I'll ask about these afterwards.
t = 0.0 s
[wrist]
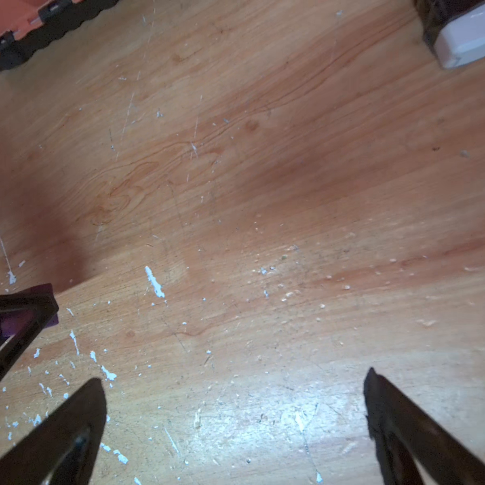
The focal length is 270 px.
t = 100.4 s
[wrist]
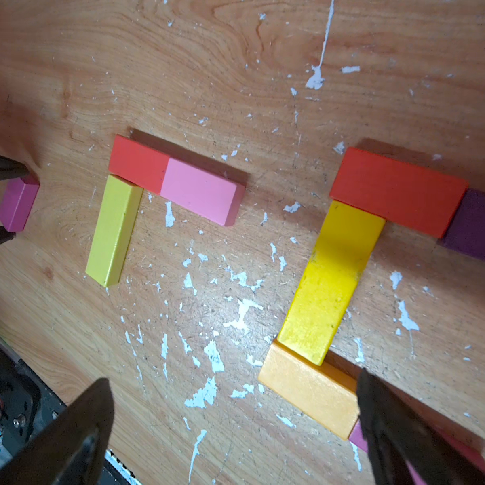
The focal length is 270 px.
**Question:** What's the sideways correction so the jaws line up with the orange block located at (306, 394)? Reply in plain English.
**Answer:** The lateral move that lines the hand up with the orange block located at (306, 394) is 1.7 in right.

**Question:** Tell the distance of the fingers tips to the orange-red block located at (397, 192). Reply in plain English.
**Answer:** From the end effector fingertips to the orange-red block located at (397, 192) it is 4.8 in.

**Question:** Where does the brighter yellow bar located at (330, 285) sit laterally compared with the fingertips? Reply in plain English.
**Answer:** Laterally, the brighter yellow bar located at (330, 285) lies away from the gripper tips by 2.2 in right.

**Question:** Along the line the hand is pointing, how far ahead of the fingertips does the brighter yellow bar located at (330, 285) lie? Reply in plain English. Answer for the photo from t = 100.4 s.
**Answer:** Along the tool axis, the brighter yellow bar located at (330, 285) sits beyond the tool tip by 2.7 in.

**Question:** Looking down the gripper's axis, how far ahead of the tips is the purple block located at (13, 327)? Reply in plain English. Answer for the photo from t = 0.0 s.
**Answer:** The approach depth from the fingertips to the purple block located at (13, 327) is about 3.1 in.

